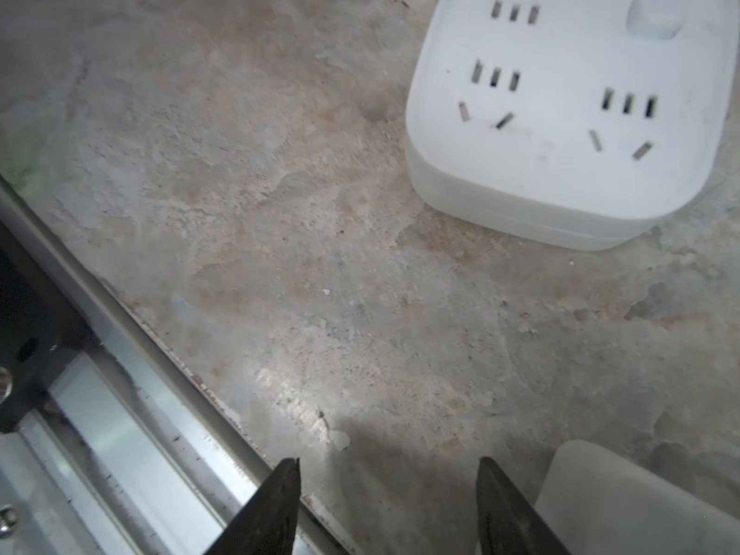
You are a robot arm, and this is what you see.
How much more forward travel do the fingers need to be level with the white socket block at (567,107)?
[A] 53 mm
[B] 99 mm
[A]
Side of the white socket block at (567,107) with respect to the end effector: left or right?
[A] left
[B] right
[B]
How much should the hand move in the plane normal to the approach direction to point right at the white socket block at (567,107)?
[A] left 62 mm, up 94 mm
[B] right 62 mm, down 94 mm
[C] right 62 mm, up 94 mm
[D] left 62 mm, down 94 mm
[C]
